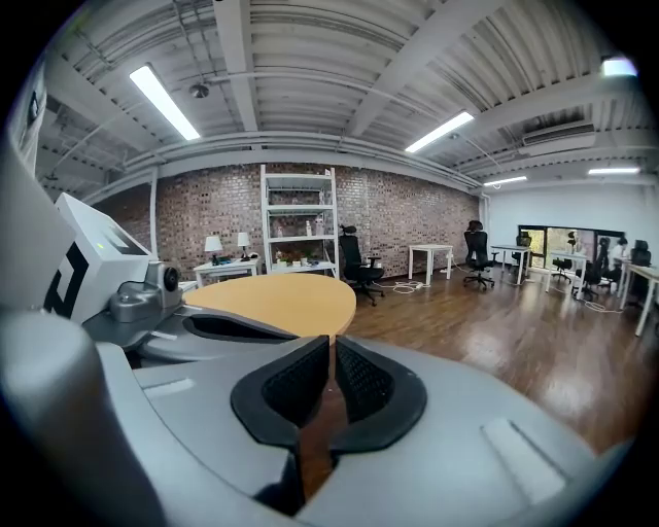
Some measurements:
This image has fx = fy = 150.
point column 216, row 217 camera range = 2.22 meters
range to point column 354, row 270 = 2.27 meters
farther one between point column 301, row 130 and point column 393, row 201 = Point column 393, row 201
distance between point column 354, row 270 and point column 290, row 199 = 1.60 meters
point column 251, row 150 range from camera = 2.20 meters
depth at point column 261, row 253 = 2.50 meters
